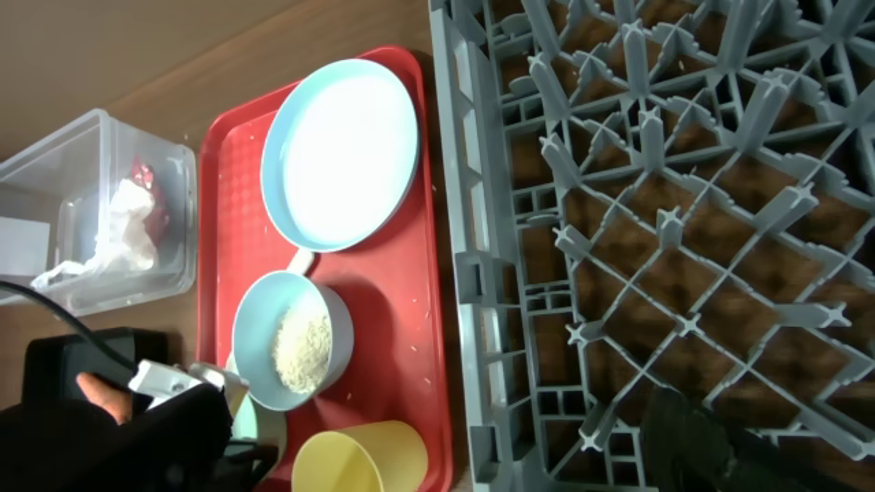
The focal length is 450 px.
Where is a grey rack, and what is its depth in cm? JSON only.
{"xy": [800, 70], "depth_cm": 26.2}
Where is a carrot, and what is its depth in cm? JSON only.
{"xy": [116, 398], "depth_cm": 53.2}
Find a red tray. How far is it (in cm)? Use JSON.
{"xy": [380, 274], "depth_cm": 39.6}
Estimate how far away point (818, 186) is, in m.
0.248
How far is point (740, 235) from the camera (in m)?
0.270
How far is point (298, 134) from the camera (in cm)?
46.1
